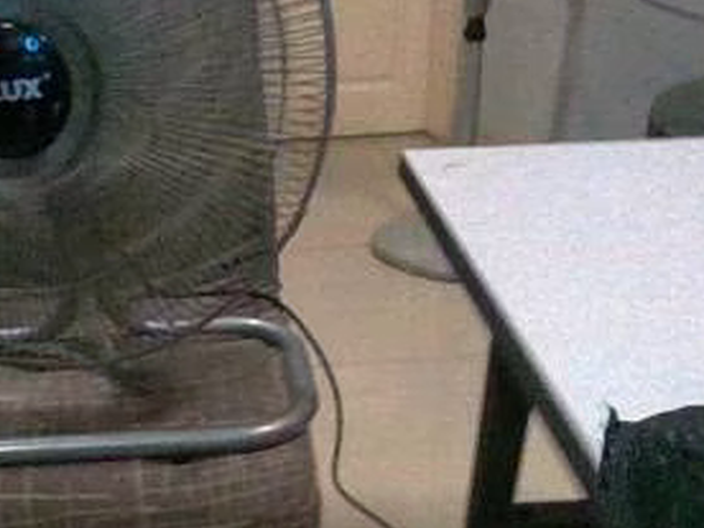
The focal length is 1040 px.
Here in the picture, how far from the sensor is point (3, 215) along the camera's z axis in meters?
0.743

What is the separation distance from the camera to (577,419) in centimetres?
40.5

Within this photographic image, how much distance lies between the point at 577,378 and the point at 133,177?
0.395 m

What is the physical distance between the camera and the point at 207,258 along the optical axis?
2.546ft

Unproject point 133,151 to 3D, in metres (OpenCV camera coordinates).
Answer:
(-0.152, -0.078, 0.714)

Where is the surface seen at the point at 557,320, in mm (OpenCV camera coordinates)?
(90, 26, 477)

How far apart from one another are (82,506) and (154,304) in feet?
0.595

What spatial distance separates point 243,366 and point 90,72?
30.3cm

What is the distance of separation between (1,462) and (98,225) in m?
0.197

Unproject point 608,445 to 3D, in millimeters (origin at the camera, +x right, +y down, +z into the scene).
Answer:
(25, 18, 105)

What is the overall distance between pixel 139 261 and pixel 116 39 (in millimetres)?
170

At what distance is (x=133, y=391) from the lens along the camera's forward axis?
84.9 centimetres

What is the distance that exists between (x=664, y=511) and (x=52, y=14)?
64.9 cm

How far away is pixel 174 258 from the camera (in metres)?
0.774

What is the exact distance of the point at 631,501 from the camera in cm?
9.6

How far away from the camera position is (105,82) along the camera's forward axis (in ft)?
2.268

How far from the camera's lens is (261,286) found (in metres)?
0.964

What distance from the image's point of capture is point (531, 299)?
49.4cm
